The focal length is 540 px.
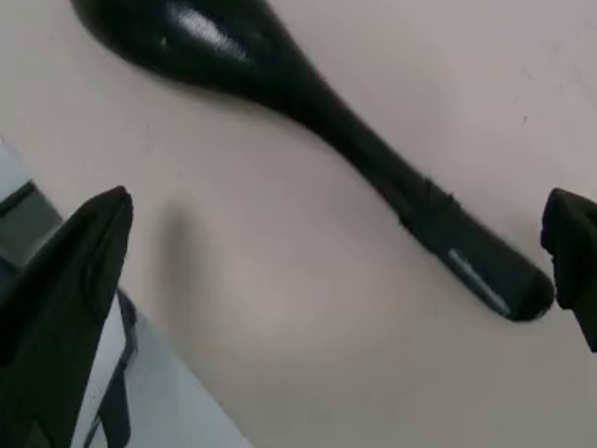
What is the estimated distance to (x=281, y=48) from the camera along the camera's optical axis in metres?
0.138

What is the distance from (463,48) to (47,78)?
0.420 ft

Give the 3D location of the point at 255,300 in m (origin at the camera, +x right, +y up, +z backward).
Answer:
(-0.013, -0.023, -0.164)

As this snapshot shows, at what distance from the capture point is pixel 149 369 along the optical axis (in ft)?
2.695

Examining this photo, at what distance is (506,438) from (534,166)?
91 millimetres

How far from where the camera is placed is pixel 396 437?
17.2cm

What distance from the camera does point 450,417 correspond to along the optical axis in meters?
0.174

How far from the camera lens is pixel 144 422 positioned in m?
0.833

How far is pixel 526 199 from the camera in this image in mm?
178

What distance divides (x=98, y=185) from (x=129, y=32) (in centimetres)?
4.5

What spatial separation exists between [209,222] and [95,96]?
0.161 ft

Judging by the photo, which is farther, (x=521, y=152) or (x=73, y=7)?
(x=521, y=152)

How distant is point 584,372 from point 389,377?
0.069 metres

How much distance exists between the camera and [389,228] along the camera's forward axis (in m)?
0.169

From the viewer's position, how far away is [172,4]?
137mm

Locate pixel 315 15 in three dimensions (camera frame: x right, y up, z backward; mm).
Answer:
(5, 64, -166)

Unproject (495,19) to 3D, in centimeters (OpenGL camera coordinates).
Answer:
(6.4, 6.7, -17.5)

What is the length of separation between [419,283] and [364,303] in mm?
19

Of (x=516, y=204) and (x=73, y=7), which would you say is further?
(x=516, y=204)

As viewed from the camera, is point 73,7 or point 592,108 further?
point 592,108

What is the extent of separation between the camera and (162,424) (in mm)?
839
